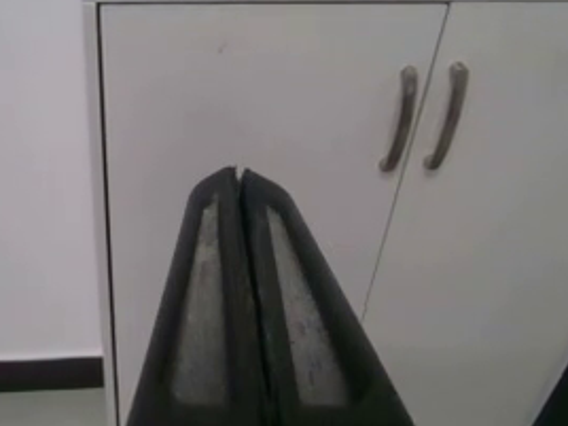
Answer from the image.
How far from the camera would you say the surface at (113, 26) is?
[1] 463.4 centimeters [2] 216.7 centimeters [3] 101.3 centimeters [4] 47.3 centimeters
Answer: 4
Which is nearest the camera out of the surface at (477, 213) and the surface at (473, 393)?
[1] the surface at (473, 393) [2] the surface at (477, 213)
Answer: 2
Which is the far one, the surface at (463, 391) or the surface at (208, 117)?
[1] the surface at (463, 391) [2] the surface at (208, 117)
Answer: 1
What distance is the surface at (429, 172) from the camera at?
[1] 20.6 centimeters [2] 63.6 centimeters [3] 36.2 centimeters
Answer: 2
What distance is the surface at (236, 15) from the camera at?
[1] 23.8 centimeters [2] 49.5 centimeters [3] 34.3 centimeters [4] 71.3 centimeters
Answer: 2
